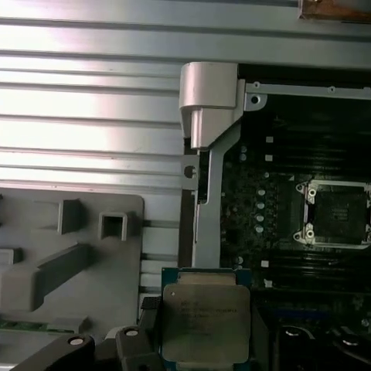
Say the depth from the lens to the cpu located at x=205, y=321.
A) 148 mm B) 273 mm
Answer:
A
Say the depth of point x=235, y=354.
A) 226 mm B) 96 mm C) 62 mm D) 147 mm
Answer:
D
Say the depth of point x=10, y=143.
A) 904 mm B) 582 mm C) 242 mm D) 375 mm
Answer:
D
